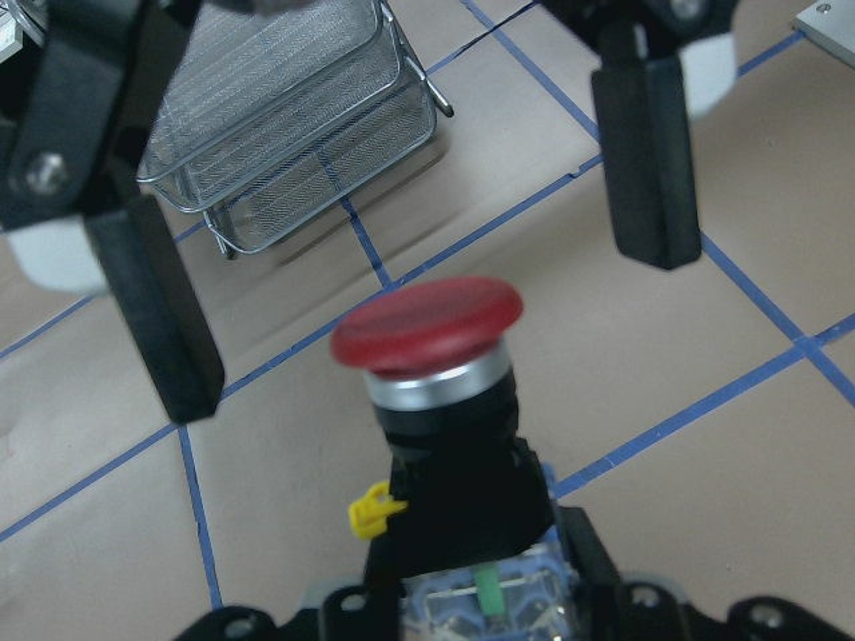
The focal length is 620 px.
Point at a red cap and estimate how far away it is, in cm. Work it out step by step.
Pixel: (422, 330)
Edge pixels: (333, 354), (521, 303)
Apparent size = sqrt((521 - 333)^2 + (354 - 303)^2) = 195 px
Real size ≈ 3.7 cm
Depth = focal length * real size / apparent size = 620 * 3.7 / 195 = 11.8 cm
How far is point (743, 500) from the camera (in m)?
0.40
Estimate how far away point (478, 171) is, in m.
0.61
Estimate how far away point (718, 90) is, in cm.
11.4
